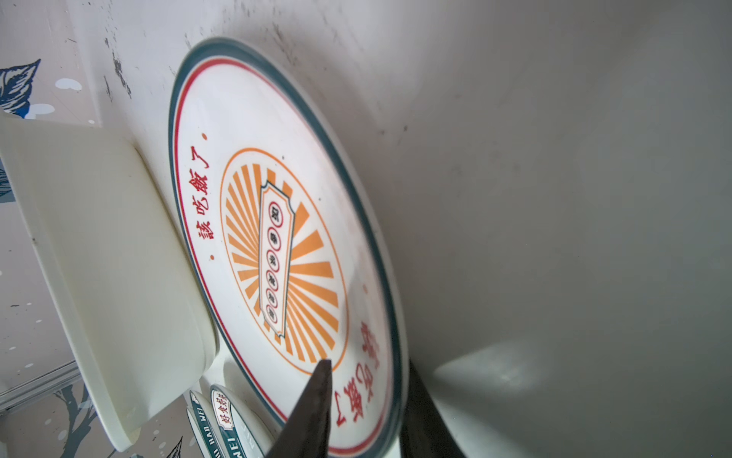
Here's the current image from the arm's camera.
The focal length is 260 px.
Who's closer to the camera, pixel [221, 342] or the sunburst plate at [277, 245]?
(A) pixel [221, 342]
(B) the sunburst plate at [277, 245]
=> (B)
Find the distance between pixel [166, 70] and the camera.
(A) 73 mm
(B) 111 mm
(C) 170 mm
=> (C)
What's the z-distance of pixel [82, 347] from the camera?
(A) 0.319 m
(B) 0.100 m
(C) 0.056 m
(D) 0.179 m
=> (D)
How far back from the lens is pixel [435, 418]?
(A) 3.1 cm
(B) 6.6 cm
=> (B)
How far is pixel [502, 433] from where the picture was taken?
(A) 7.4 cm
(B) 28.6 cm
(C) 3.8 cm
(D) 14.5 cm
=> (A)
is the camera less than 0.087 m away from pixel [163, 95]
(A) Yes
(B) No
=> (B)
